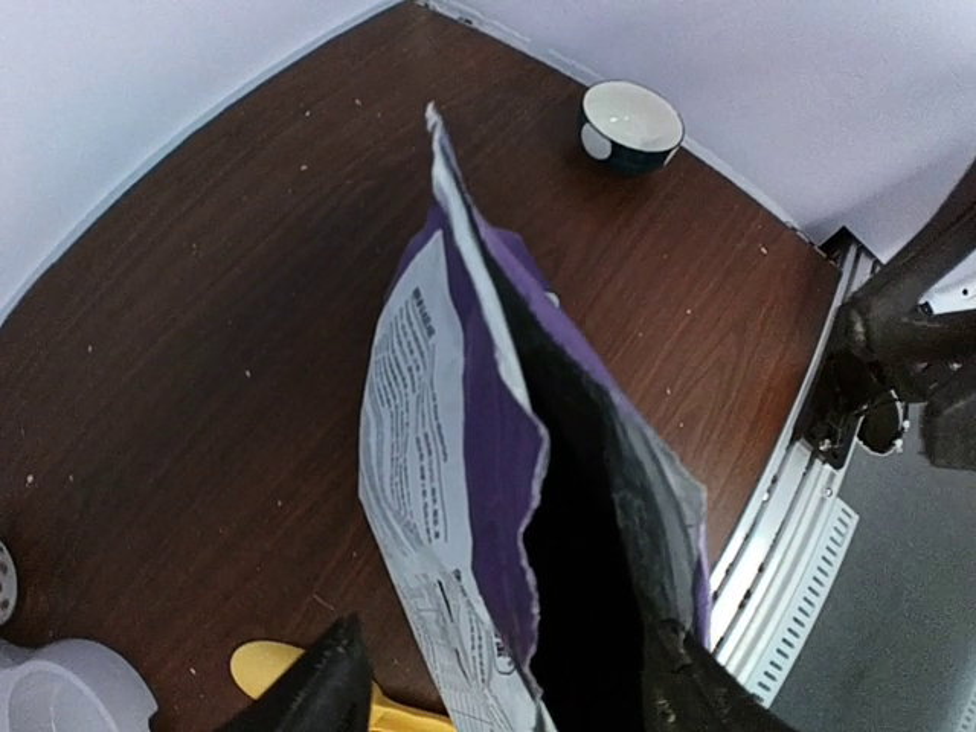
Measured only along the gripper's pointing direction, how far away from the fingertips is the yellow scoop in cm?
13.8 cm forward.

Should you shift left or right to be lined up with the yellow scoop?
The yellow scoop? left.

